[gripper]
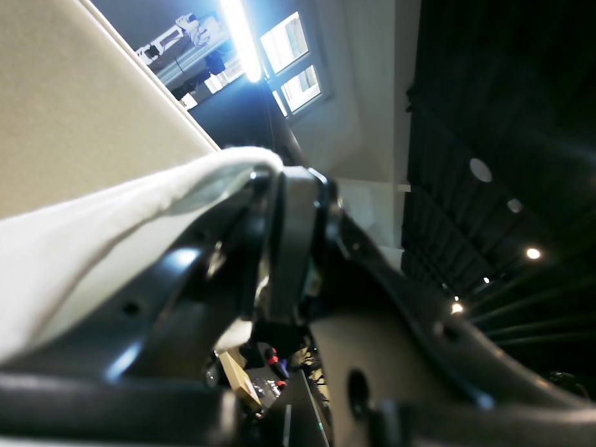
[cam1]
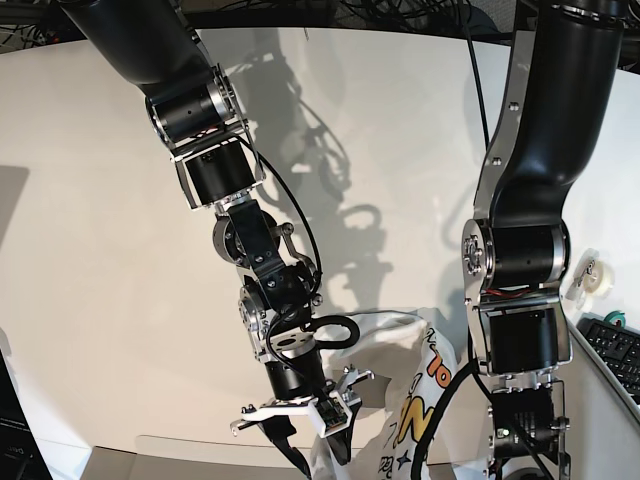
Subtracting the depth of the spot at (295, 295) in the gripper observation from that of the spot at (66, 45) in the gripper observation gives 205 mm.
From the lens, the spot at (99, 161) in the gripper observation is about 405 mm away.
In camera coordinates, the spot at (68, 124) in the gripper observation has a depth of 356 mm.
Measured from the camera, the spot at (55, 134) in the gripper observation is 357 mm away.
